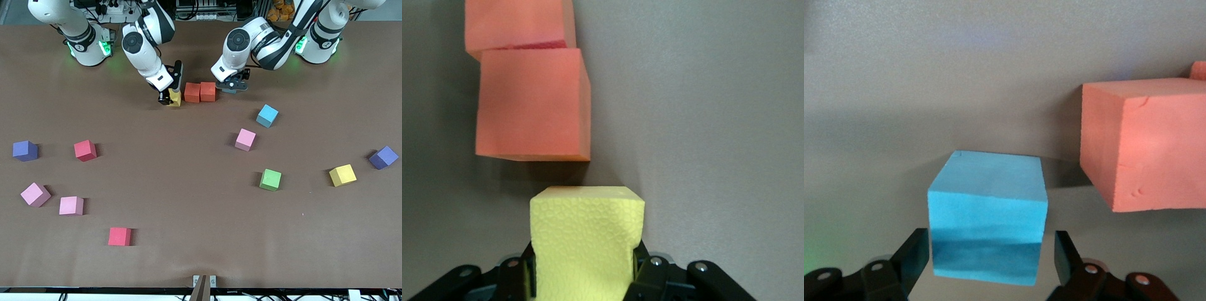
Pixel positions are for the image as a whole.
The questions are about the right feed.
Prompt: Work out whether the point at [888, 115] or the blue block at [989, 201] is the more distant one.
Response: the point at [888, 115]

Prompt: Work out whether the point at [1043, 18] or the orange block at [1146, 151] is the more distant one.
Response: the point at [1043, 18]

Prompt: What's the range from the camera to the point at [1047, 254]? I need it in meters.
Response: 0.213 m

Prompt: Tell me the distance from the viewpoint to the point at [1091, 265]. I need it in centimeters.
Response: 10.9 cm

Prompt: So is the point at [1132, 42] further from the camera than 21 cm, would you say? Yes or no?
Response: no

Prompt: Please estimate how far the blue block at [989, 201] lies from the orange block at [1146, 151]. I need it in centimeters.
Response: 7.7 cm

